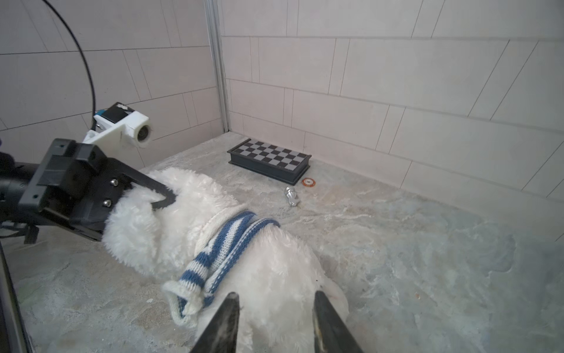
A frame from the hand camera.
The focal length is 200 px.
The side offset from the fingertips to the blue-and-white striped knitted garment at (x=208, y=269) works out to 51 millimeters to the left.
The lateral shift required before the jaws line up with the fluffy white plush teddy bear is 6 millimeters to the right.
To be level with the blue-and-white striped knitted garment, the gripper must still advance 59 millimeters.
The along-axis distance from the fingertips to the fluffy white plush teddy bear works out to 54 millimeters.
